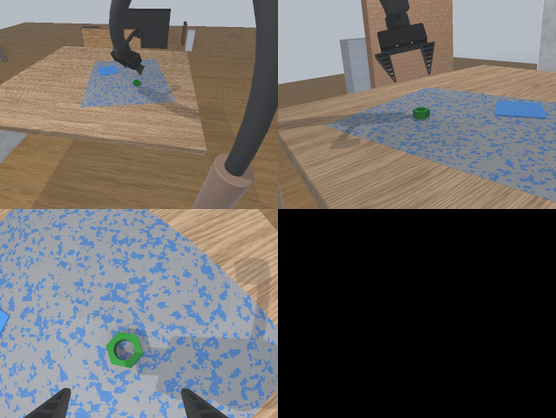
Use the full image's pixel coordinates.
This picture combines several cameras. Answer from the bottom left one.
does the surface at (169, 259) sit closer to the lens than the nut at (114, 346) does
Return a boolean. false
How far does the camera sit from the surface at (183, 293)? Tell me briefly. The depth at the surface at (183, 293) is 22.8 cm.
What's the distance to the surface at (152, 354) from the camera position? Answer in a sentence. The surface at (152, 354) appears at a camera distance of 21.5 cm.
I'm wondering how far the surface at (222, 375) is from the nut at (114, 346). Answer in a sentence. The straight-line distance between the nut at (114, 346) and the surface at (222, 375) is 11.8 cm.
